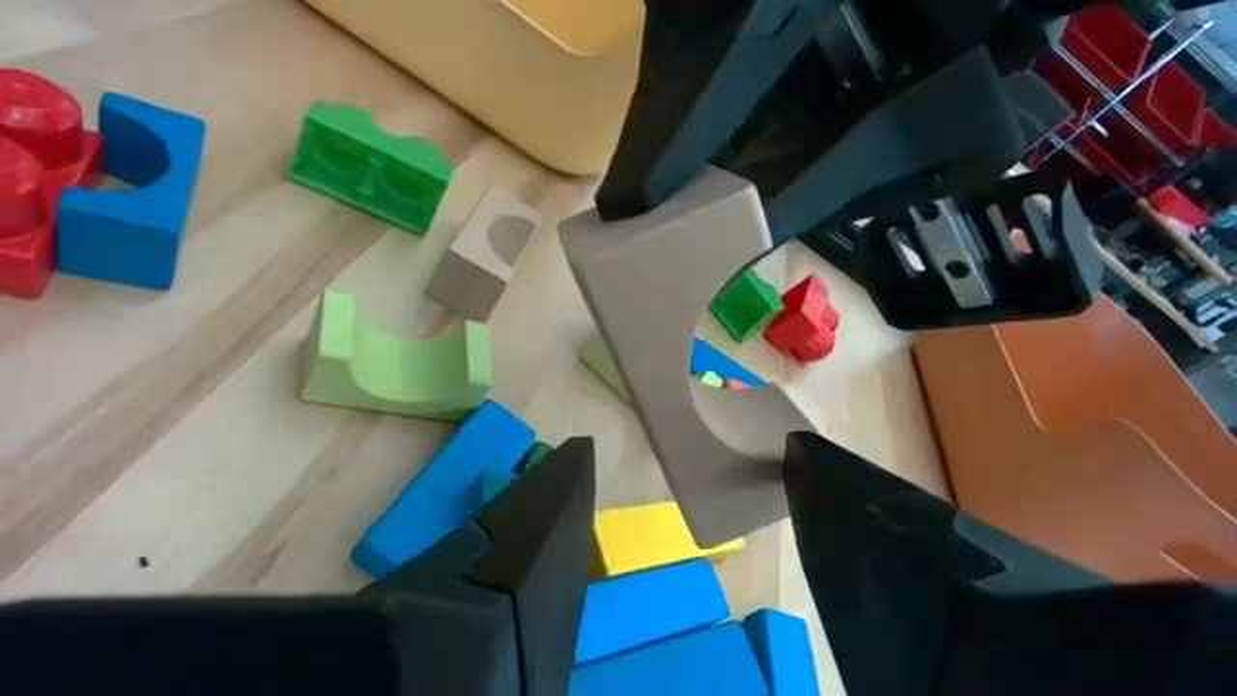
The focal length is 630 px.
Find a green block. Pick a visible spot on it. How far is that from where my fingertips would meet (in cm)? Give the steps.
Where the fingertips would meet: at (684, 457), depth ≈ 10.9 cm
Green block: at (379, 171), depth ≈ 27.4 cm
Forward = object depth - fingertip depth = 27.4 - 10.9 = 16.5 cm
Right of the fingertips ≈ -11.8 cm
Down from the fingertips ≈ -9.7 cm
Distance = √(forward² + right² + down²) = √(16.5² + (-11.8)² + (-9.7)²) = 22.5 cm
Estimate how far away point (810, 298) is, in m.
0.42
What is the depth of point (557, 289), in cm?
33.0
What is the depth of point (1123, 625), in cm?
4.3
